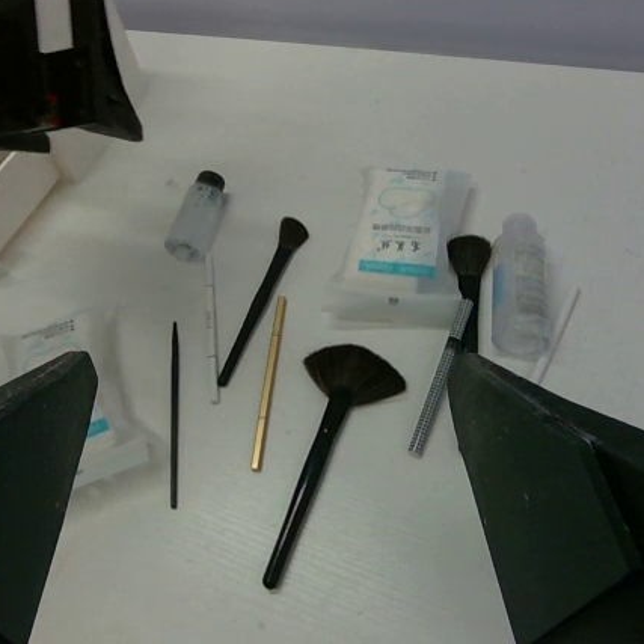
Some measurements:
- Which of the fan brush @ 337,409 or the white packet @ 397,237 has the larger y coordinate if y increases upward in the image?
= the white packet
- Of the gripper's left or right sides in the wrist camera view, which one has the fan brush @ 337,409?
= right
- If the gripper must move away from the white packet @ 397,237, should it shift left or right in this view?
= left
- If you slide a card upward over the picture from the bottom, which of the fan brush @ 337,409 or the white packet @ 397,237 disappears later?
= the white packet
